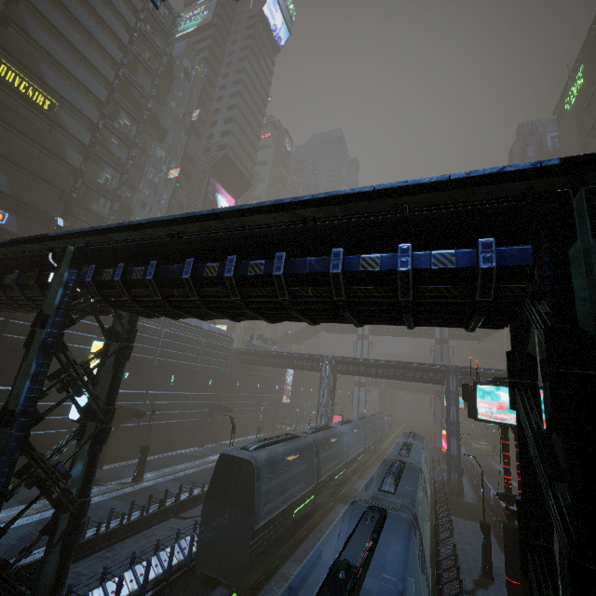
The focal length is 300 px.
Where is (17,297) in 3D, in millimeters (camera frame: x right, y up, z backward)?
(-11218, 19, -11906)

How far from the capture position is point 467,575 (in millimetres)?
15422

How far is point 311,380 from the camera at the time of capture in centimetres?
6731

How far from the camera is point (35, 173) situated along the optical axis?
2806 centimetres

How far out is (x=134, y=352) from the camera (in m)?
26.9

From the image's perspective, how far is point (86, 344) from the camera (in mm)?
23062

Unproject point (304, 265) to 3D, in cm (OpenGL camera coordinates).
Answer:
(13, 71, -658)

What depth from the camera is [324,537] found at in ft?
64.4

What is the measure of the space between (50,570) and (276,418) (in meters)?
42.0

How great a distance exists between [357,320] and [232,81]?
6685 cm

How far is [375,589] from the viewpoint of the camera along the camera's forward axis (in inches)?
335

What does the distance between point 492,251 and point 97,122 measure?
43.7m

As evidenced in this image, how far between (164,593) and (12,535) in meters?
8.26

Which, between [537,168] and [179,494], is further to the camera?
[179,494]

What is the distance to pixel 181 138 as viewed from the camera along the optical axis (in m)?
48.4

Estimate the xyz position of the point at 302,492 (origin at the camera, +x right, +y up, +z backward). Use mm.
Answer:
(251, -11636, -17859)

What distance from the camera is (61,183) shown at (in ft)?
98.6

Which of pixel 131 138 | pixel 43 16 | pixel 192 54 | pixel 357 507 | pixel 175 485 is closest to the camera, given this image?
pixel 357 507

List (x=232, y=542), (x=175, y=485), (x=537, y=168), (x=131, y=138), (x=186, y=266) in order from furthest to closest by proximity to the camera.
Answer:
1. (x=131, y=138)
2. (x=175, y=485)
3. (x=232, y=542)
4. (x=186, y=266)
5. (x=537, y=168)

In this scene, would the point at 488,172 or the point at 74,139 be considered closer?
the point at 488,172

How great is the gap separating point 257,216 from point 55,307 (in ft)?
25.4

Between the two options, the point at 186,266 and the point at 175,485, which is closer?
the point at 186,266

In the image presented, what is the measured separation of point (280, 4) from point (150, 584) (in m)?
91.3
